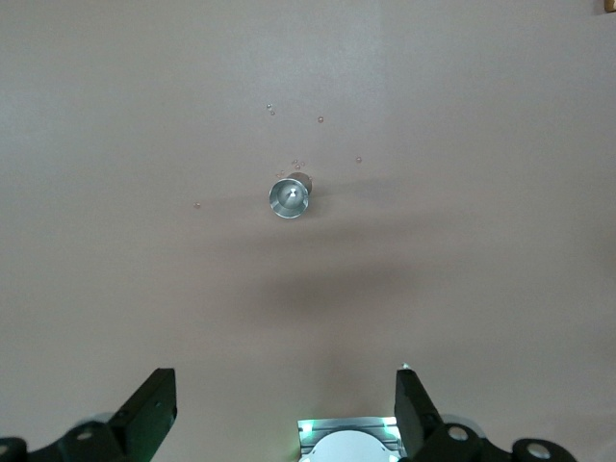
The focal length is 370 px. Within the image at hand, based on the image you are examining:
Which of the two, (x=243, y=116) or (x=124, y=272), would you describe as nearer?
(x=243, y=116)

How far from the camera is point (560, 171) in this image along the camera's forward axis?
0.528 metres

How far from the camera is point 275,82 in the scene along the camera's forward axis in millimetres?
520

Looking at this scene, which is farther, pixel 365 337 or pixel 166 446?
pixel 166 446

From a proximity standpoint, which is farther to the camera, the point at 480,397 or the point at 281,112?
the point at 480,397

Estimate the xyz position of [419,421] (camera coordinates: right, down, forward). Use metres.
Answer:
(0.033, 0.058, 0.115)

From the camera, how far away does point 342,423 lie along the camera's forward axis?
26.07 inches

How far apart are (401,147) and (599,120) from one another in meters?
0.269

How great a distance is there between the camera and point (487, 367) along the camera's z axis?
2.019 ft

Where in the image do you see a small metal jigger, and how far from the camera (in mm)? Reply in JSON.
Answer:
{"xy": [290, 197], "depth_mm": 448}

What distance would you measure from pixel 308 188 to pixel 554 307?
1.411ft

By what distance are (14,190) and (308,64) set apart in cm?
49.8

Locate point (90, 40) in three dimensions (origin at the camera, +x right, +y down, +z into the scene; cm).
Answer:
(-31.1, -27.4, 51.9)

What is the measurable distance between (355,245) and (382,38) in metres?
0.292

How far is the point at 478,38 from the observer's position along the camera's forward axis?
1.608 ft

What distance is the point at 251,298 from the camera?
0.609 metres

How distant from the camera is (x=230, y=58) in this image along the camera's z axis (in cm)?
51.5

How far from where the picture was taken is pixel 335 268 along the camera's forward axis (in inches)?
23.10
